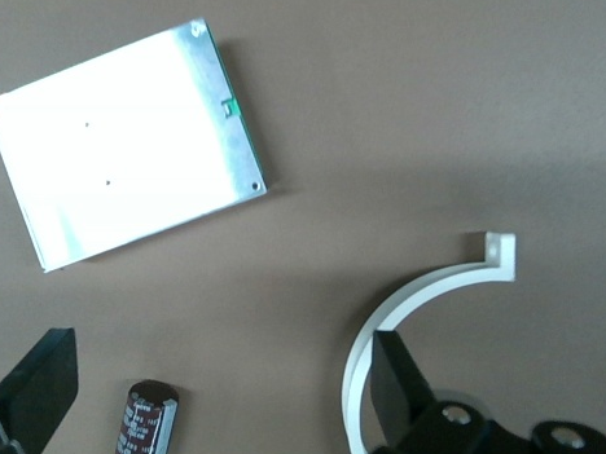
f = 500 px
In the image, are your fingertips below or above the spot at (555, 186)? below
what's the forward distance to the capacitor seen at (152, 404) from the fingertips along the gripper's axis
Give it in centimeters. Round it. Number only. 11
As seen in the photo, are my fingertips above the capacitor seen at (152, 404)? yes
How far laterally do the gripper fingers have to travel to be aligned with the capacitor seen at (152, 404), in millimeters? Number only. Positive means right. -48
